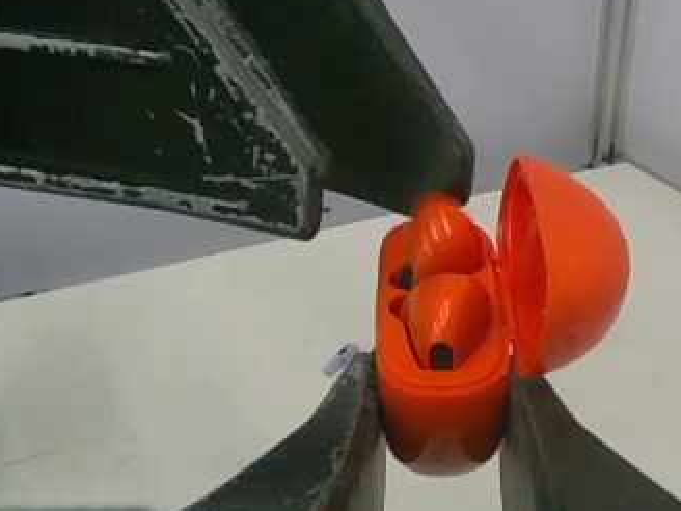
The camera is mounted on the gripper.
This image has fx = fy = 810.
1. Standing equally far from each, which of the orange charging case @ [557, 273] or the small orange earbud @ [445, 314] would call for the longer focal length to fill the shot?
the small orange earbud
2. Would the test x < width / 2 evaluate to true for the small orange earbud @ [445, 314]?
no
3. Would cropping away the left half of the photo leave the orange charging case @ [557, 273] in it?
yes
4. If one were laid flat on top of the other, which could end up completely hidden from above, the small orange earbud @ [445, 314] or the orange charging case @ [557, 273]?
the small orange earbud
